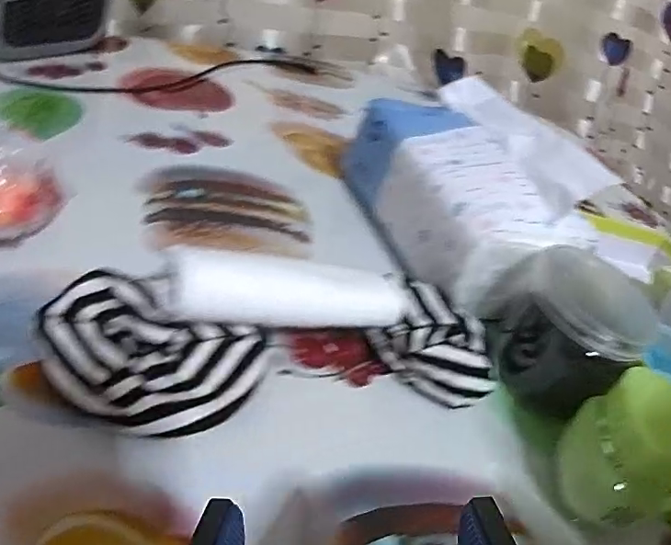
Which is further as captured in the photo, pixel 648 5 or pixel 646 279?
pixel 648 5

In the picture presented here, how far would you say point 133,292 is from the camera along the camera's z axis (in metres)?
0.210

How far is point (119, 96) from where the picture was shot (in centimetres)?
40.0

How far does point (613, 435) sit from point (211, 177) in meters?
0.260

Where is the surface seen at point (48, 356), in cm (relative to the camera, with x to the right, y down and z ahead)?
(-10.8, 2.8, 19.2)

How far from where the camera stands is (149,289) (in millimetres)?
214

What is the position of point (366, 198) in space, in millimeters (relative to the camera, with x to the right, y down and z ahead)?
(19, -46, 345)

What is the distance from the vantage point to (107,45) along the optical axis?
0.489 m

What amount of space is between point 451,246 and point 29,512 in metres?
0.213

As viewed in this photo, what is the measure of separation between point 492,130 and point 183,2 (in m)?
0.406

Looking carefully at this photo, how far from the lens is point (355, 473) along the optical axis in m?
0.203

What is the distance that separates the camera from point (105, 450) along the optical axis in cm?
18.1

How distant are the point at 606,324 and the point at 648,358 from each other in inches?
2.74

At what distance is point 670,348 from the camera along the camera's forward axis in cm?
26.0

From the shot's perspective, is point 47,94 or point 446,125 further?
point 47,94

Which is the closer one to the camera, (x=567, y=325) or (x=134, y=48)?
(x=567, y=325)

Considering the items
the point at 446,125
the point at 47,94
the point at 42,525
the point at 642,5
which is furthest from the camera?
the point at 642,5

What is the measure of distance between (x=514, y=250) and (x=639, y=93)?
27.05 inches

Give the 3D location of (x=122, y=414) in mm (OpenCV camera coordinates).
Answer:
(-75, 48, 184)

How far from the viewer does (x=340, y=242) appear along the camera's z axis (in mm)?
319

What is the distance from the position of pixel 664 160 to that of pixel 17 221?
3.051 feet

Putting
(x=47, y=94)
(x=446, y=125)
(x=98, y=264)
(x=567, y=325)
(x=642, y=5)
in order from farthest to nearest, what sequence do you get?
(x=642, y=5), (x=47, y=94), (x=446, y=125), (x=98, y=264), (x=567, y=325)

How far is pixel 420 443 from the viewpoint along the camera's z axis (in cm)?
22.3
